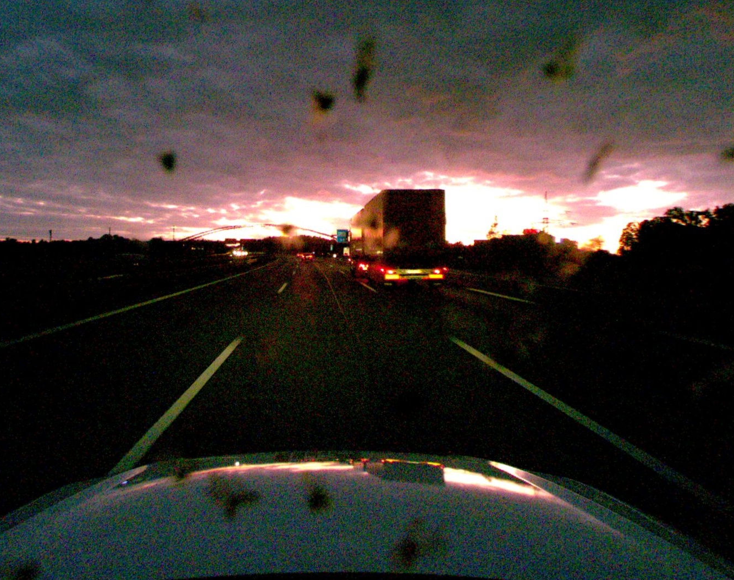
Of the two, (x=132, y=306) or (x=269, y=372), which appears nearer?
(x=269, y=372)

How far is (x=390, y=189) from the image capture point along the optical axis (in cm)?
2009

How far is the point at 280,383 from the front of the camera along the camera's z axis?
612 centimetres

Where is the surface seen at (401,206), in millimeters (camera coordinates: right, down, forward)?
(1286, -3112, 20182)

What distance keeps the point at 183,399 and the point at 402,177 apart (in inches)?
629

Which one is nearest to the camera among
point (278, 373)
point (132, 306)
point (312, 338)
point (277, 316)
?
point (278, 373)

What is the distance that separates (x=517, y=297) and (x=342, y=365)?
11117 millimetres

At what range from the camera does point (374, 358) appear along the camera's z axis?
7.67 metres

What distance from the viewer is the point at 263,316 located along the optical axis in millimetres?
12284

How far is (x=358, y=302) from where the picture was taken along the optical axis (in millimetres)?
15674

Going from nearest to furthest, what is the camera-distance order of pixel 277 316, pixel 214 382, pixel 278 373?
pixel 214 382
pixel 278 373
pixel 277 316

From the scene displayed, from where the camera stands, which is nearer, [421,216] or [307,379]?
[307,379]

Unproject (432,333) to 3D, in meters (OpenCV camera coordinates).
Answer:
(1.17, 0.76, 9.82)

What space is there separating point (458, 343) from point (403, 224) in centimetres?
1195

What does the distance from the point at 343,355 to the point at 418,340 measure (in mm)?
1772

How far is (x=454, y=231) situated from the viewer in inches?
802

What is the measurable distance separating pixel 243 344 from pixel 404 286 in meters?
14.1

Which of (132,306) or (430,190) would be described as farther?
(430,190)

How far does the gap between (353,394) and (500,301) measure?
10832 mm

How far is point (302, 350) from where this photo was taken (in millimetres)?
8145

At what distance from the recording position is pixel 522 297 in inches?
669

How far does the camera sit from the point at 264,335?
9.73 metres

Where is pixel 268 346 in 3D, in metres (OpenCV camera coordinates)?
(-1.60, 0.91, 8.68)
